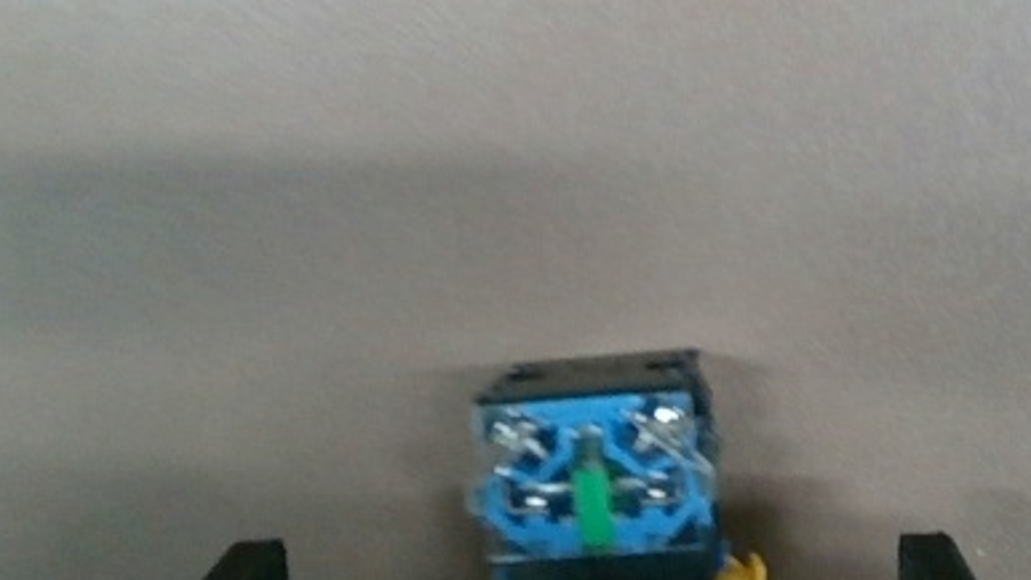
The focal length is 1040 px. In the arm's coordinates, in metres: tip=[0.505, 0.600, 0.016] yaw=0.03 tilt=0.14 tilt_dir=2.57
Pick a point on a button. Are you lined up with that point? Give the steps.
Button: pixel (602, 533)
Going straight down, the gripper lands at: (595, 551)
Error right in the picture: about 0.003 m
Error up in the picture: about 0.008 m
Picture right, in the arm's axes = (cos(yaw), sin(yaw)) = (cos(0.03), sin(0.03)) = (1.000, 0.030)
Picture up, in the arm's axes = (-sin(yaw), cos(yaw)) = (-0.030, 1.000)
Move = error right * picture right + error up * picture up = 0.003 * (1.000, 0.030) + 0.008 * (-0.030, 1.000) = (0.003, 0.008) m
Target = tip + move = (0.505, 0.600) + (0.003, 0.008) = (0.508, 0.608) m
Distance to move = sqrt(0.003^2 + 0.008^2) = 0.009 m
Lined up (within 0.02 m)? 0.009 < 0.02, so yes
